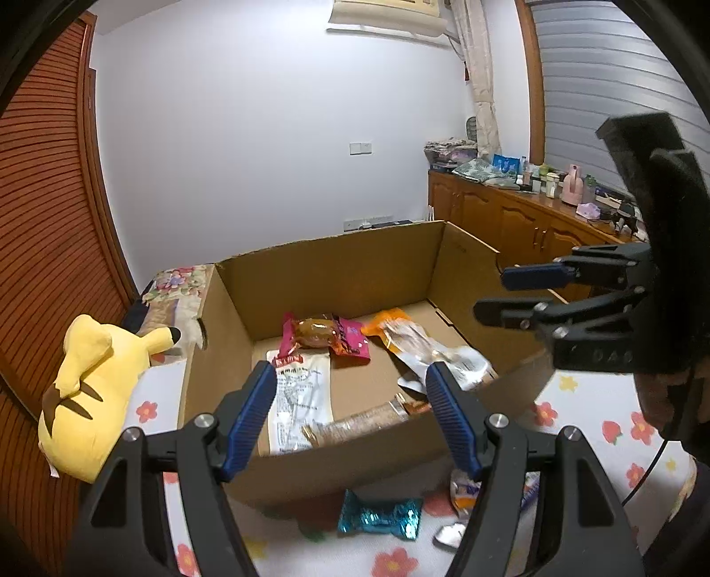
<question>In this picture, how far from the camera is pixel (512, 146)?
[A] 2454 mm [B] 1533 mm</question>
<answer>B</answer>
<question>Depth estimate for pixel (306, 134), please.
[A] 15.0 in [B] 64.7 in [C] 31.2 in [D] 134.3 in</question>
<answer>B</answer>
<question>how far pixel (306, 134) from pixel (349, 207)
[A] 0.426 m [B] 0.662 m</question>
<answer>B</answer>
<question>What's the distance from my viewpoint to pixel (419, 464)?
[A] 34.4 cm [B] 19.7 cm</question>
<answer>B</answer>
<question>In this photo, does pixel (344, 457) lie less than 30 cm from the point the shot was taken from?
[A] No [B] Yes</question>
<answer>B</answer>
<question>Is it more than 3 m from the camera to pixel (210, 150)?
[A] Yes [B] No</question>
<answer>B</answer>
